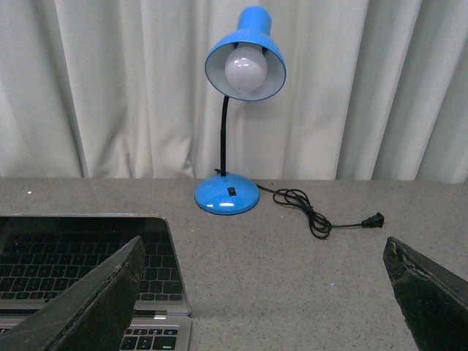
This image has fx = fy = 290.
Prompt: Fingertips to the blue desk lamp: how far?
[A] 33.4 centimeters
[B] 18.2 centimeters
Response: [A] 33.4 centimeters

